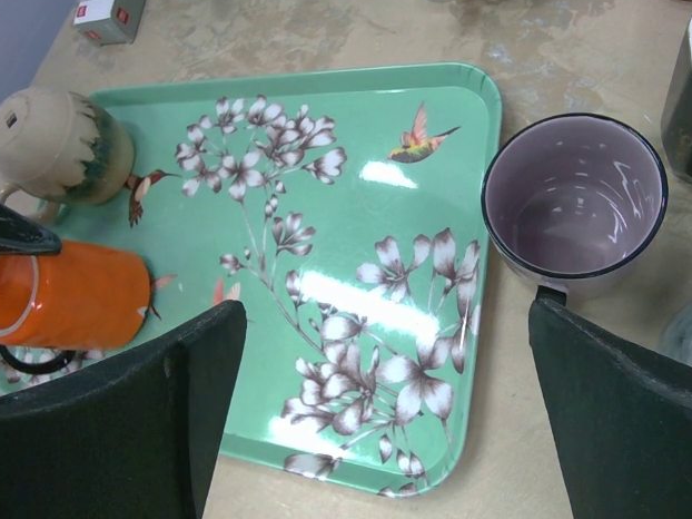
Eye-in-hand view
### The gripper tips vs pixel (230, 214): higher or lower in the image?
lower

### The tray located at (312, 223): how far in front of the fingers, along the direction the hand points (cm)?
17.9 cm

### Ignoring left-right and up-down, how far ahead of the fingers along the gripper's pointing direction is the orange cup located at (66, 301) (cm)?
11.2 cm

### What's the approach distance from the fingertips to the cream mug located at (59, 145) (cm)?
24.1 cm

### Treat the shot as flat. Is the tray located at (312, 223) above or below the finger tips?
above

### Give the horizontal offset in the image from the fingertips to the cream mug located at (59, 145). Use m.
left: 0.275 m

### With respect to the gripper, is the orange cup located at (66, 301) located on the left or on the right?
left

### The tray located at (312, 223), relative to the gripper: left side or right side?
left

